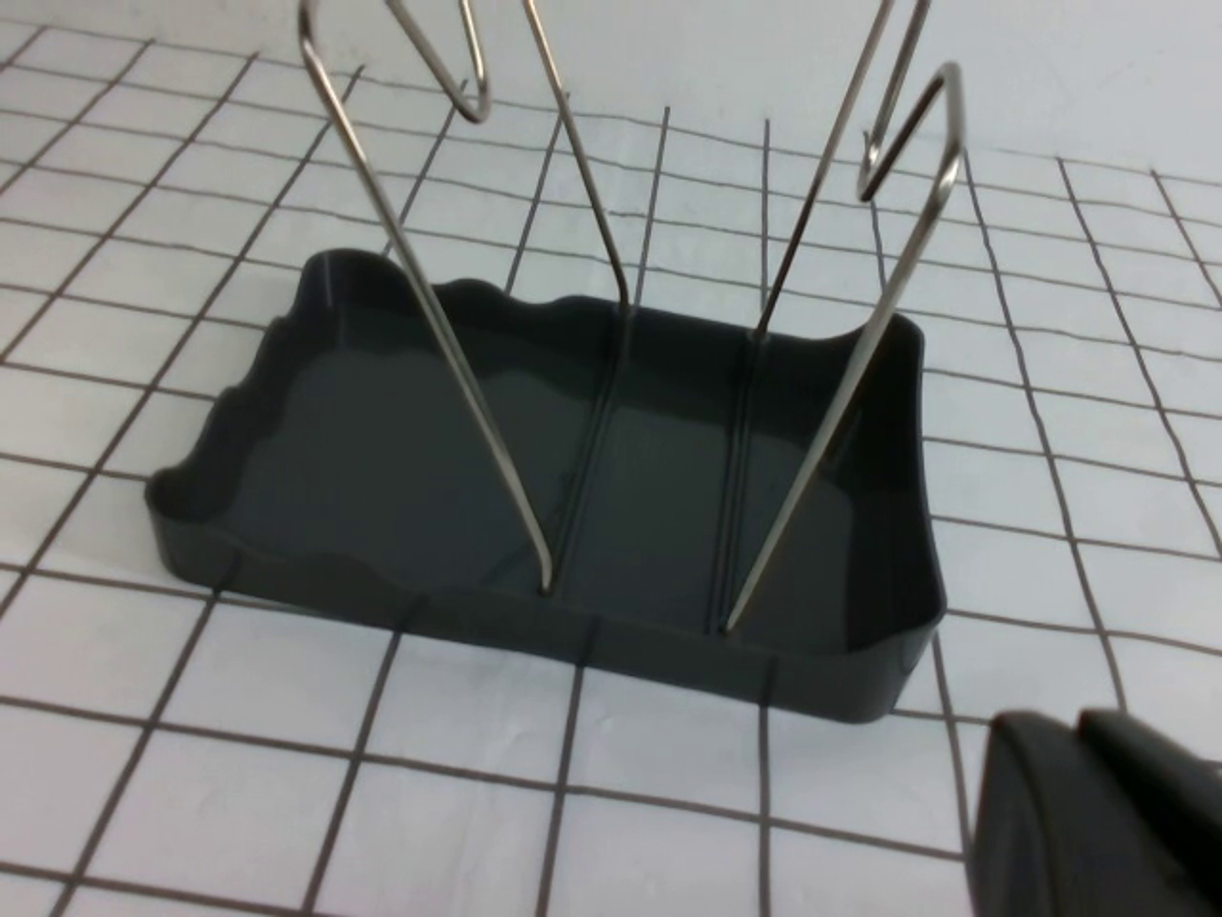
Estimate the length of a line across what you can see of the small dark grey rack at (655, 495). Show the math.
Physical span ≈ 23.0 cm
Edges: (266, 336), (919, 362)
Span in the image = √((919 − 266)² + (362 − 336)²) = 654 px
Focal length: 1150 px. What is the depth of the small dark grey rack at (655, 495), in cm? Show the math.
Depth = focal length × physical span ÷ span in the image = 1150 × 23.0 ÷ 654 = 40.4 cm
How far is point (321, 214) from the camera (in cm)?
47.6
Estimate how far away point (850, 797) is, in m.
0.310
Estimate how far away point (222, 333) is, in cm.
41.3
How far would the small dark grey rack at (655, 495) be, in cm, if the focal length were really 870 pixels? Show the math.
Depth = focal length × physical span ÷ span in the image = 870 × 23.0 ÷ 654 = 30.6 cm
